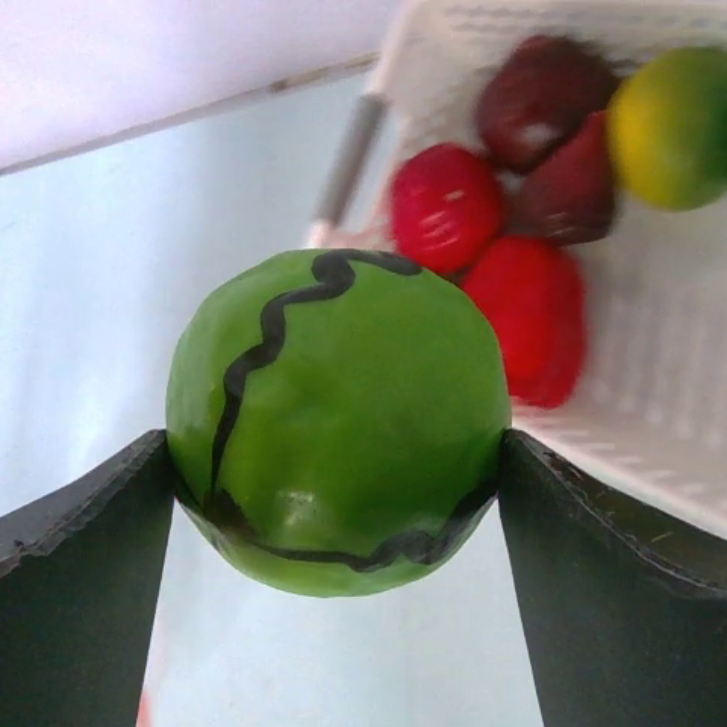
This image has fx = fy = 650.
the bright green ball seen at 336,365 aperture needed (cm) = 7.1
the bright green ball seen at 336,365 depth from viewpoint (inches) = 4.7
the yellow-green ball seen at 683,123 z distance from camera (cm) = 29.5
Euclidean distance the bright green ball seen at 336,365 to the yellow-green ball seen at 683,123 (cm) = 26.0
